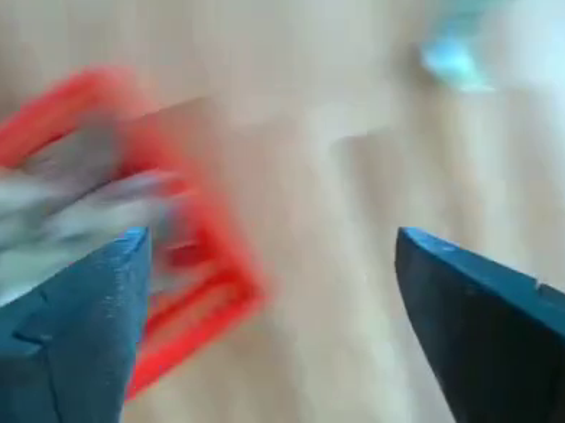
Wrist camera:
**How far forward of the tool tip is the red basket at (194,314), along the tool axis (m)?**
The red basket at (194,314) is 0.069 m ahead.

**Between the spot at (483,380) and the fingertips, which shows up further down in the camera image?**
In the camera image, the spot at (483,380) appears further down.

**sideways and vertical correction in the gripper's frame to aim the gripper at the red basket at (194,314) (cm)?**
Aligning the claw with the red basket at (194,314) in the gripper frame takes 2.9 cm left and 7.4 cm down.

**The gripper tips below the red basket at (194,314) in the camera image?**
No.

